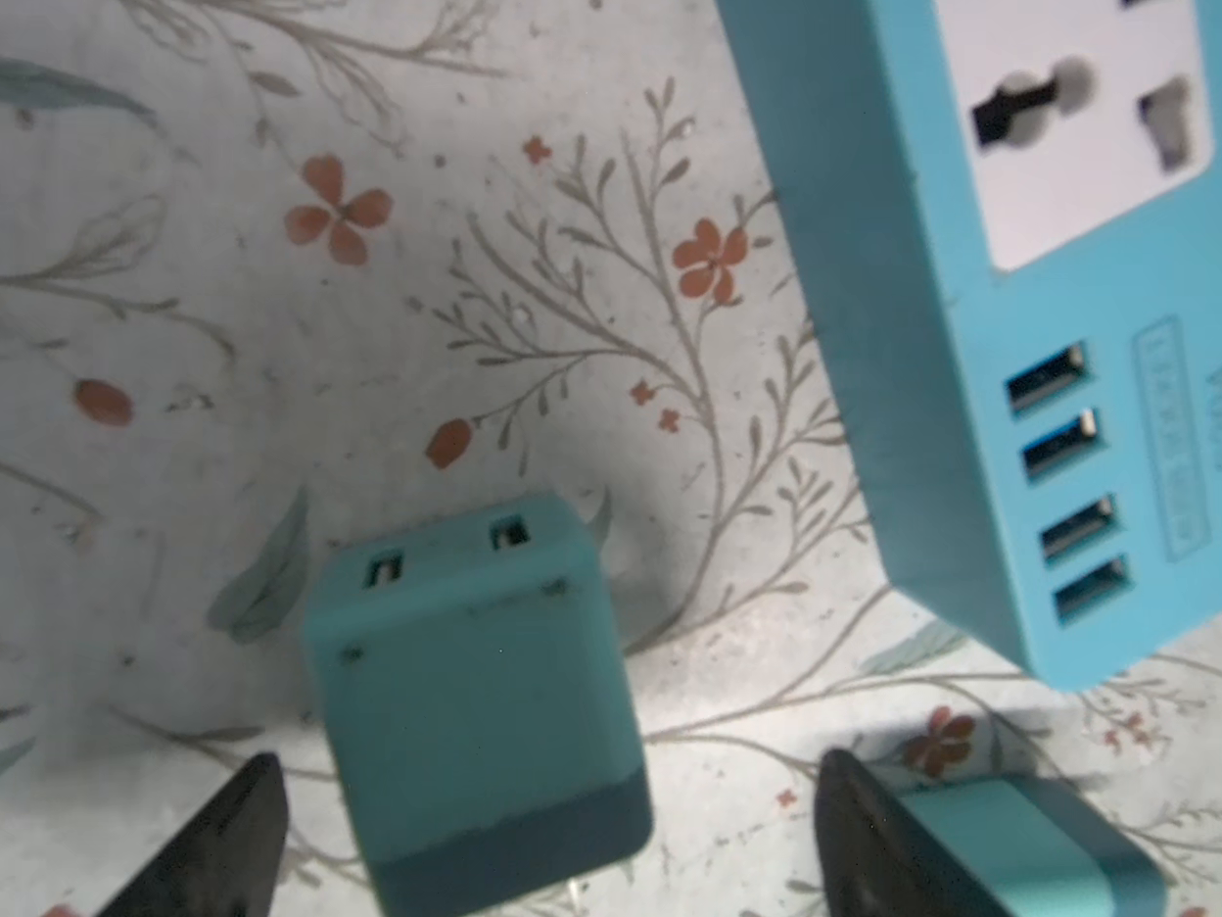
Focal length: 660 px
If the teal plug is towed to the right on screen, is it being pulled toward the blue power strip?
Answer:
Yes
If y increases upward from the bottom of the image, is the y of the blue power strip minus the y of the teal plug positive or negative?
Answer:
Positive
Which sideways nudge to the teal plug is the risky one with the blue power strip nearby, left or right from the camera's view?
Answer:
Right
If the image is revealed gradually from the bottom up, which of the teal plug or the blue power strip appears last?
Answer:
The blue power strip
